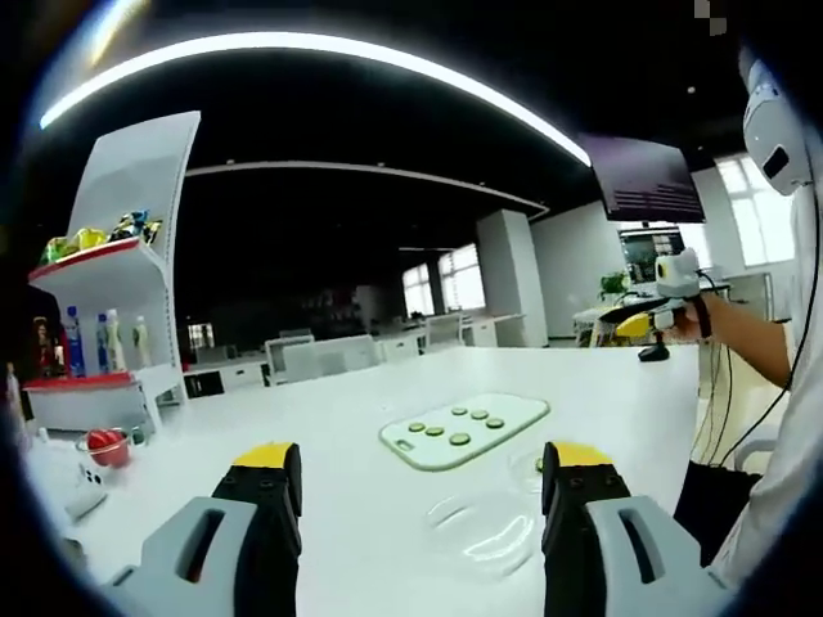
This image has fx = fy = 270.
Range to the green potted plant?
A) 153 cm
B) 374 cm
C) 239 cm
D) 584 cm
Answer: C)
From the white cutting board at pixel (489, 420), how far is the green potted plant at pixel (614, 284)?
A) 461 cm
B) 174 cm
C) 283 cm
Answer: C)
